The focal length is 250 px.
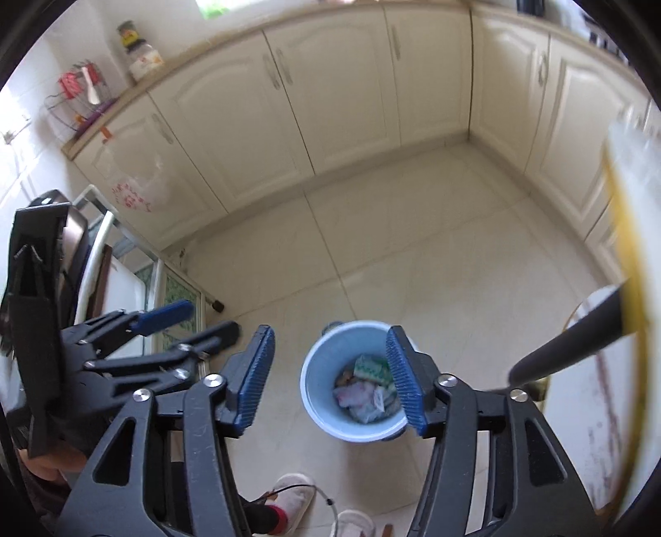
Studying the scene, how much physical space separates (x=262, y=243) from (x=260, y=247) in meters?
0.021

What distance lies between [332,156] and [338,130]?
0.437 feet

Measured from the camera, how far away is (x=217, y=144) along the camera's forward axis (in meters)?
0.852

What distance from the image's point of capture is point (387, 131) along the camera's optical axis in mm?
1035

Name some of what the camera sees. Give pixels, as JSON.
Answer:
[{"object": "black leg", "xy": [570, 359]}]

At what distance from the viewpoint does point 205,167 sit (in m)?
0.909

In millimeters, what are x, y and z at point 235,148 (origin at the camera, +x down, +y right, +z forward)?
(-470, -367, 899)

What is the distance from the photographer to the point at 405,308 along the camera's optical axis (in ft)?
2.623

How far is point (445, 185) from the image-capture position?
1043 mm

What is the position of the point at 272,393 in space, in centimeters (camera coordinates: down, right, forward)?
(41.8, -18.2, 75.1)

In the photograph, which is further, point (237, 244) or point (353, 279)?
point (237, 244)

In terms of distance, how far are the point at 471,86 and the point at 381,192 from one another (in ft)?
2.510

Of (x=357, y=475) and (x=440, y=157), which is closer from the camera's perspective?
(x=357, y=475)

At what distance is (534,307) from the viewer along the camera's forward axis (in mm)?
670

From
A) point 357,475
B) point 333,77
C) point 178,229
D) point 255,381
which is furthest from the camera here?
point 178,229

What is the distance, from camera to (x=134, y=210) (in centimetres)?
90.3

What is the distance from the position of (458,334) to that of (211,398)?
80.2 centimetres

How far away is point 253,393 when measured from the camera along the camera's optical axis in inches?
3.08
